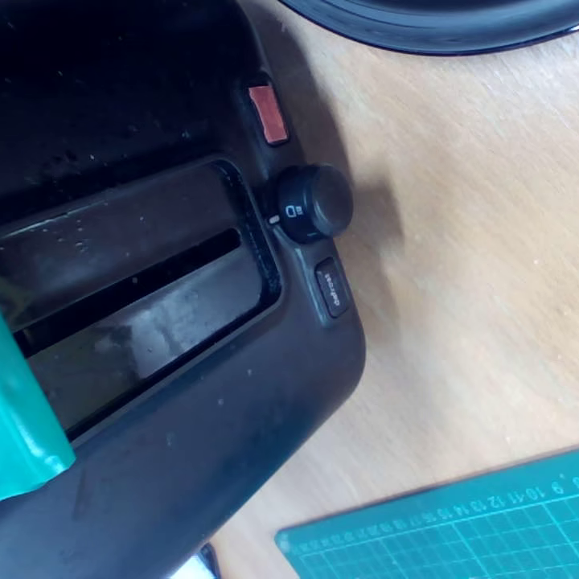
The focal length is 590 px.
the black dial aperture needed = 1.4 inches
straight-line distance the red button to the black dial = 2.1 inches
